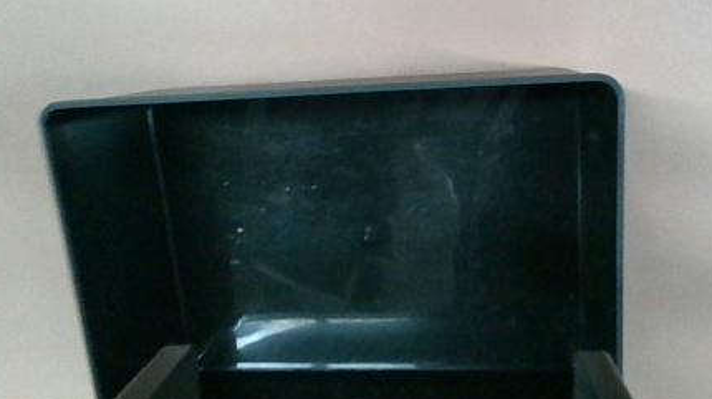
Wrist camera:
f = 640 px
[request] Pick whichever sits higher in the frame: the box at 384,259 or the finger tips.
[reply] the box at 384,259
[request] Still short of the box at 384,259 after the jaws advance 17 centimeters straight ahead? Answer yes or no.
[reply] yes
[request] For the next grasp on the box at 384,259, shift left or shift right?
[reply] left
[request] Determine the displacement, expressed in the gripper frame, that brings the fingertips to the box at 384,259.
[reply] 2.2 centimeters to the left, 6.4 centimeters down and 28.9 centimeters forward
